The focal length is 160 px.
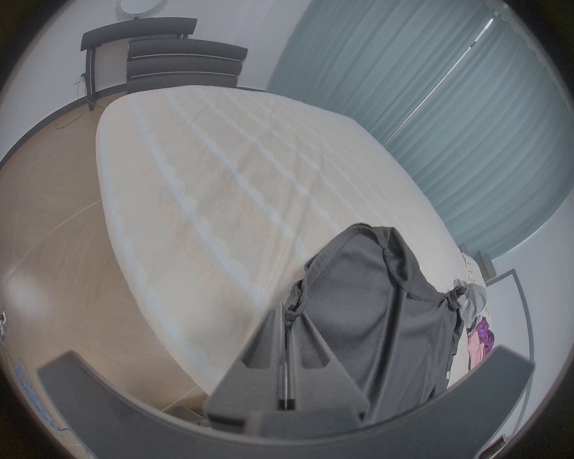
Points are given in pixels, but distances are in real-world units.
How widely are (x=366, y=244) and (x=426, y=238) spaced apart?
419 mm

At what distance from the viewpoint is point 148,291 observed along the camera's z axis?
10.0 centimetres

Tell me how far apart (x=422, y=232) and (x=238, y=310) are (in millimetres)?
604

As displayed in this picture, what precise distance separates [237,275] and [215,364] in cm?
8.1

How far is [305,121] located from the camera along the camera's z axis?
427 millimetres

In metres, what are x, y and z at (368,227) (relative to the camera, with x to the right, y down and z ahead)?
(0.134, -0.004, 0.235)

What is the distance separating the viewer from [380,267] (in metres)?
0.216

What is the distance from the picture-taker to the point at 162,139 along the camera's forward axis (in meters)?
0.167

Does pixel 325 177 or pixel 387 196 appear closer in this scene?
pixel 325 177

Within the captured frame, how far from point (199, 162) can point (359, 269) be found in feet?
0.839

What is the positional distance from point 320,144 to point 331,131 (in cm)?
19.4

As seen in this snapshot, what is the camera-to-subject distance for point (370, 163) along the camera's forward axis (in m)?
0.499

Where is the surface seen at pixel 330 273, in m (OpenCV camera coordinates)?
(0.051, 0.051, 0.171)

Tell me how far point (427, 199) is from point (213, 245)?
1.372 m

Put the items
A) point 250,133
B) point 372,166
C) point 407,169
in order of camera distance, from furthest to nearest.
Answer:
point 407,169
point 372,166
point 250,133

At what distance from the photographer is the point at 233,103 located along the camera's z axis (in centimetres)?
30.1

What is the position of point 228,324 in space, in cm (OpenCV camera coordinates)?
(-4.9, 8.1, 11.4)

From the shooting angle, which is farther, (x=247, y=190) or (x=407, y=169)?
(x=407, y=169)

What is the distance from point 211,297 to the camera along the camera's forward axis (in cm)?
11.9

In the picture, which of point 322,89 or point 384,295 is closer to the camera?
point 384,295

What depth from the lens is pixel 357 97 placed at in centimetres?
112.1

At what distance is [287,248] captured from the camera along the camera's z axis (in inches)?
6.83

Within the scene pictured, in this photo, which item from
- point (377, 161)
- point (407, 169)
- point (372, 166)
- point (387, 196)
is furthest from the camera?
point (407, 169)
